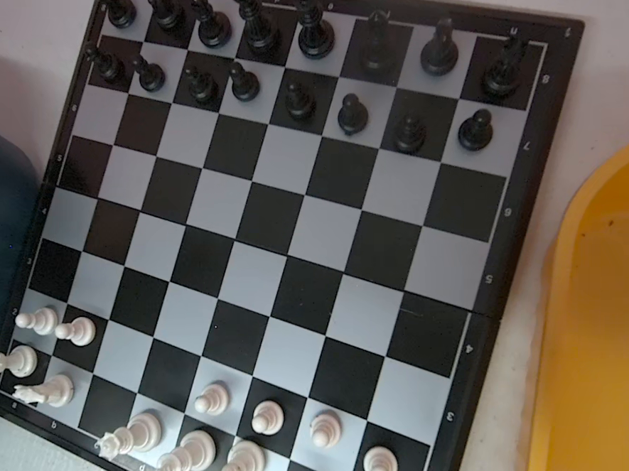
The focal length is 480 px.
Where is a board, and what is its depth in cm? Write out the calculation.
Location: (265, 242)
Endpoints: (42, 191), (498, 321)
Apparent size = √((498 − 42)² + (321 − 191)²) = 474 px
Physical size ≈ 27.6 cm
Distance = focal length × physical size ÷ apparent size = 480 × 27.6 ÷ 474 = 27.9 cm
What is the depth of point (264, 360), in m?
0.26
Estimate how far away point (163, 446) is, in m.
0.27
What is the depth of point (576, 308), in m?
0.23
